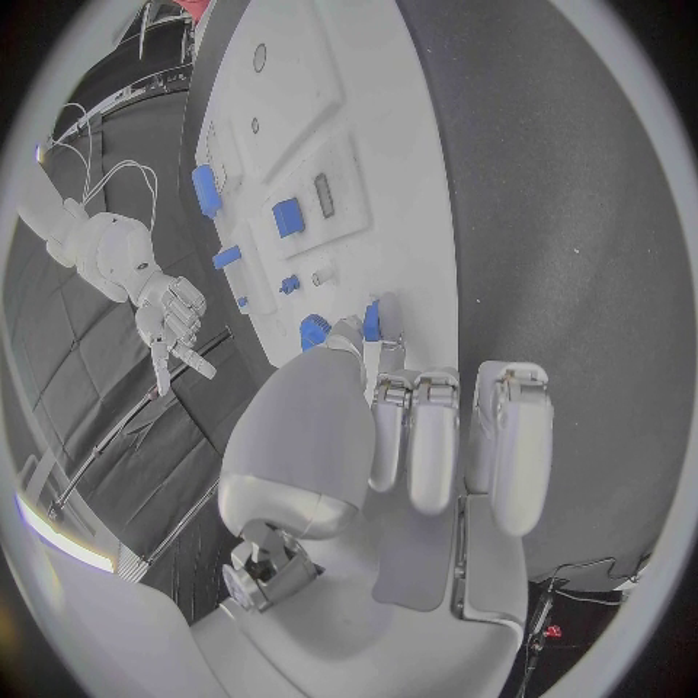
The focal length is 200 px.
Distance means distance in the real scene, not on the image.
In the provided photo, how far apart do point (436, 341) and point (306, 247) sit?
0.123 meters

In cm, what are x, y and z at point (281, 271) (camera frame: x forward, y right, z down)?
(21.8, -8.4, -7.5)

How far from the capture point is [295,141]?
11.2cm

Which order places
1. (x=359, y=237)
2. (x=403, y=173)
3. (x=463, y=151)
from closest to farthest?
(x=463, y=151)
(x=403, y=173)
(x=359, y=237)

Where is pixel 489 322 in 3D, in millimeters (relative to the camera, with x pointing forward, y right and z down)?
(104, 84, -14)

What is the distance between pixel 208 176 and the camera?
211mm

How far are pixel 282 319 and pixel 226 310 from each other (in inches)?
16.58

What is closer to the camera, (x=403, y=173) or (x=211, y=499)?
(x=403, y=173)

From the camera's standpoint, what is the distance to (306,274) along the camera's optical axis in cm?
19.0

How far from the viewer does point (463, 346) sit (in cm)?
12.3

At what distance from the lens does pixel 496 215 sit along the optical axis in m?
0.076

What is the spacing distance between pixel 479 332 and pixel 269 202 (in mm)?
199

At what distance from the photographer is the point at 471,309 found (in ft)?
0.355

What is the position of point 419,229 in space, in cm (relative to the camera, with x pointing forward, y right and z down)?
(10.4, 3.9, -5.7)

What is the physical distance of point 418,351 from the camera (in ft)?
0.478

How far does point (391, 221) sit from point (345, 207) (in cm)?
3.2

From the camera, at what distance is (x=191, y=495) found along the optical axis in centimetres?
81.6

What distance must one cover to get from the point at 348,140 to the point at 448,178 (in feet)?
0.212

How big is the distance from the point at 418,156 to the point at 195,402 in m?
1.287

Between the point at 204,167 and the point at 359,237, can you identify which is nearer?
the point at 359,237

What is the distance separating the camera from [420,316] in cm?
13.1

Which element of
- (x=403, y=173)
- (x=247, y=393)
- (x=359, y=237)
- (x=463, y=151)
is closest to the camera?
(x=463, y=151)

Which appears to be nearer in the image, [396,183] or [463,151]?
[463,151]
